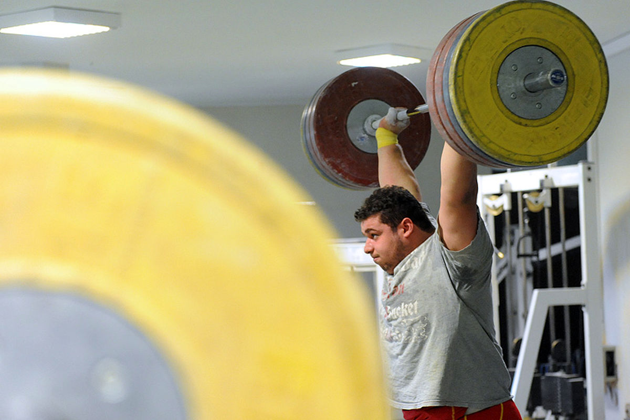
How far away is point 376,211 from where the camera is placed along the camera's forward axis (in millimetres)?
4941

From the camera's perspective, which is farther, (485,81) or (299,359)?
(485,81)

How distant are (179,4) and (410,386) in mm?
3482

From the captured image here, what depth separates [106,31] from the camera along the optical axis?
27.0 feet

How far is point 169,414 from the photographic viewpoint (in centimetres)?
83

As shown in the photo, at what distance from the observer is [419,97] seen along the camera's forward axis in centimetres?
634

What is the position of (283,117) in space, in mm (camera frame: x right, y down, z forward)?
(-276, -806, 13750)

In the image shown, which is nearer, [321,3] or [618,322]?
[321,3]

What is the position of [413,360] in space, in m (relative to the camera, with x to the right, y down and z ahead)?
(0.28, 0.44, 4.57)

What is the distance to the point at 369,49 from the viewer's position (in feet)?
31.5

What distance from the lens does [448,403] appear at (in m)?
4.34

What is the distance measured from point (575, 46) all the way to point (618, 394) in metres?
6.06

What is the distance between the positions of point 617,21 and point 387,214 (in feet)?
13.9

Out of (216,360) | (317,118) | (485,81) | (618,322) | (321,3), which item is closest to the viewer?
(216,360)

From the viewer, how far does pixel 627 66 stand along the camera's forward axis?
9727 mm

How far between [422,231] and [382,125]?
3.59 ft

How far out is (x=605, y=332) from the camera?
33.6ft

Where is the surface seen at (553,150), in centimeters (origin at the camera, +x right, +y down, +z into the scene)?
(58, -14, 386)

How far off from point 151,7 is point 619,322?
12.7 ft

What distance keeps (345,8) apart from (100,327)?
7.02 meters

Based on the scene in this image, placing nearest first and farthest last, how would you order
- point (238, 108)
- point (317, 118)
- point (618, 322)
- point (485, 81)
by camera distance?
point (485, 81)
point (317, 118)
point (618, 322)
point (238, 108)

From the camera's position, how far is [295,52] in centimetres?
988

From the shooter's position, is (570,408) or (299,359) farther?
(570,408)
